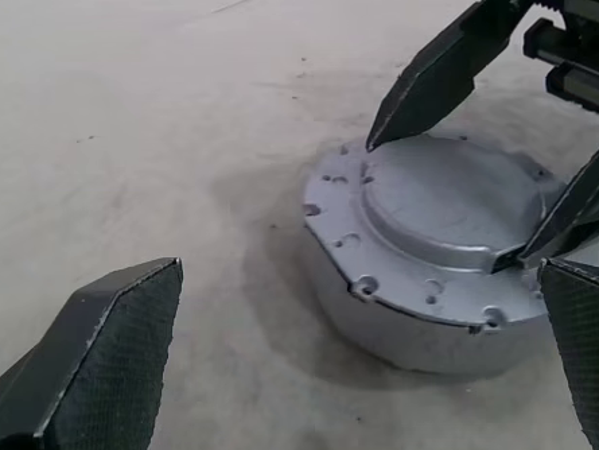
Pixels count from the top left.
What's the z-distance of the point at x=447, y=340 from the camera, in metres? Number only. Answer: 0.142
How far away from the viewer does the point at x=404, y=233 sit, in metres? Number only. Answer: 0.152
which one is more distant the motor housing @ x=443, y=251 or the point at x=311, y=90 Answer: point at x=311, y=90
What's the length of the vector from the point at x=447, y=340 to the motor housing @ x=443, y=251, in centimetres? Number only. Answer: 2.5
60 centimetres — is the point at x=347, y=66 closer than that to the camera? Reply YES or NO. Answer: YES
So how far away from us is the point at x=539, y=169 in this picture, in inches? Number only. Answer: 7.2
